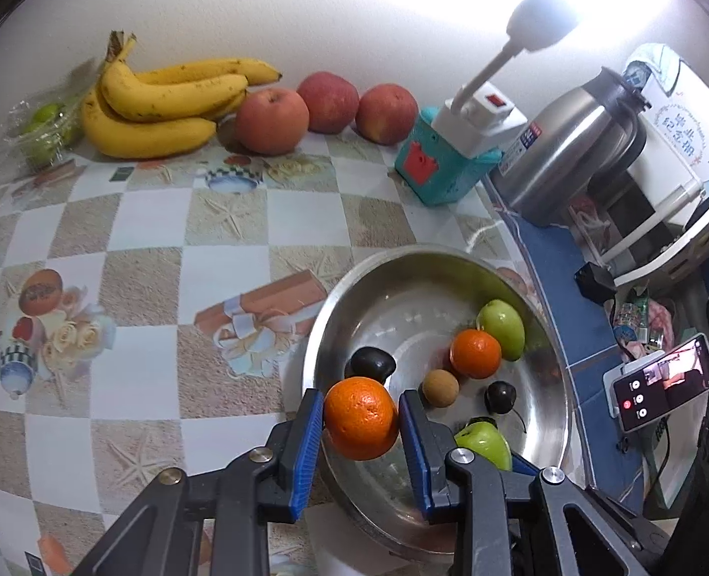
Looking at this photo, what's the depth of the spot at pixel <587, 121>?
267mm
What's the range from the camera to the spot at pixel <199, 491>?
61mm
What distance separates the spot at pixel <342, 349> from the camera?
194mm
Which of the spot at pixel <182, 288> or the spot at pixel <495, 432> is the shorter distance from the camera?
the spot at pixel <495, 432>
For this image, is the camera closer to the spot at pixel <579, 336> or not, when compared with the spot at pixel <127, 463>?
nope
For the log: distance between the spot at pixel <495, 432> and the spot at pixel <127, 463>?
210mm
